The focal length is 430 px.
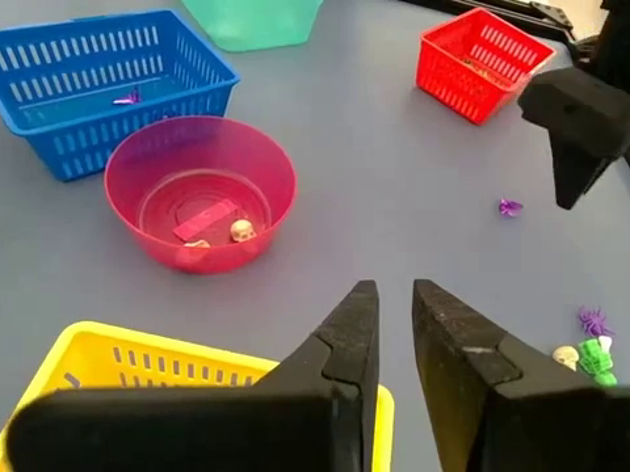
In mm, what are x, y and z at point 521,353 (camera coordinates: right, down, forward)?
(33, 19, 65)

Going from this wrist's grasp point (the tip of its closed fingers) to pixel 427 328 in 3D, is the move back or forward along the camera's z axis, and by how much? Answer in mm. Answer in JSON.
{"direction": "back", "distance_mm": 21}

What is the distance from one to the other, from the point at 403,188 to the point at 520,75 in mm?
273

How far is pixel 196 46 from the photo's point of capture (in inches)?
13.97

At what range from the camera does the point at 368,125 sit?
418mm

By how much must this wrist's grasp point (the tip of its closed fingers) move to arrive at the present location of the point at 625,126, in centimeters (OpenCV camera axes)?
(14.7, -7.7, 10.5)

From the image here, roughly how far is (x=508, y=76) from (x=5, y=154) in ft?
1.717

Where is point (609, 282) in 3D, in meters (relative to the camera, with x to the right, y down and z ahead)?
(0.256, 0.041, 0.348)

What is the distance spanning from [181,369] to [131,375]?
0.030m

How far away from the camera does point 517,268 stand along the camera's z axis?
34.0cm

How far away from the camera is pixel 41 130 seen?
26.5cm

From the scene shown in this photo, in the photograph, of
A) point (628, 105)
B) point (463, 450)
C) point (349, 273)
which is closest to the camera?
point (463, 450)

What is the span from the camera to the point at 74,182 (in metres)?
0.315

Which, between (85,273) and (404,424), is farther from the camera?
(85,273)

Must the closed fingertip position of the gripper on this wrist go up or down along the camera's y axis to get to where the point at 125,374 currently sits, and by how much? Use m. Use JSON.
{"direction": "down", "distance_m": 0.050}

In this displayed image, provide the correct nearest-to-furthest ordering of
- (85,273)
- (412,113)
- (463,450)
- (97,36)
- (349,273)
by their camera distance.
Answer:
(463,450)
(85,273)
(349,273)
(97,36)
(412,113)

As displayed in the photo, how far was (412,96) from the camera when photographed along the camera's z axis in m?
0.464

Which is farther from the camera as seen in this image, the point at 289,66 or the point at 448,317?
the point at 289,66

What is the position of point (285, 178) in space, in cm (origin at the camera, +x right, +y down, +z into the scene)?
(-2.0, -4.1, 30.8)

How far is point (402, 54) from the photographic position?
1.695 feet

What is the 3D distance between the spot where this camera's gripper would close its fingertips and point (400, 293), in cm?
20.4

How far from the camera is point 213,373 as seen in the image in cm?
20.4

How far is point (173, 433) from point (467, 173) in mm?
406

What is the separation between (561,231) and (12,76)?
0.467 meters

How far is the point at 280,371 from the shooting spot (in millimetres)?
63

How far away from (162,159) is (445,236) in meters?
0.228

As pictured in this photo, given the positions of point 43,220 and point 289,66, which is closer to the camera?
point 43,220
